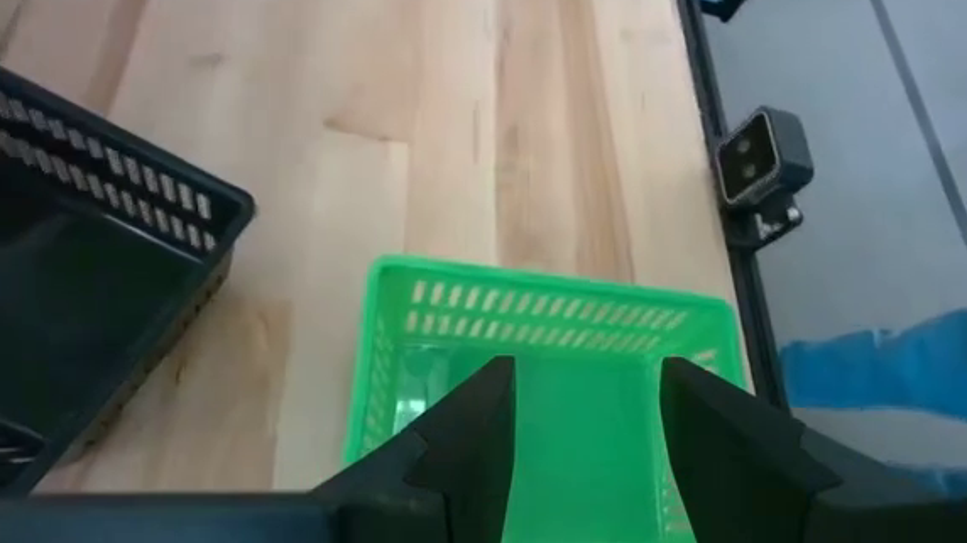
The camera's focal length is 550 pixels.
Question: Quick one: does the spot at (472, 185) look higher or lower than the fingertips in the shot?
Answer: Higher

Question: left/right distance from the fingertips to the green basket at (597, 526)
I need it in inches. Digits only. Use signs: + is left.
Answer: -0.6

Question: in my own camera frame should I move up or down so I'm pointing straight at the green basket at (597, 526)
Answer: down

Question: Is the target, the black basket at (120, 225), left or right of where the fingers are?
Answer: left

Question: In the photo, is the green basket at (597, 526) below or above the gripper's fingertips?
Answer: Below

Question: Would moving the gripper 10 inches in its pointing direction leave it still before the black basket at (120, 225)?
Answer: Nope

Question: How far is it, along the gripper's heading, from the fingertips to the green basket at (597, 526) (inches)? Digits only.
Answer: 3.7

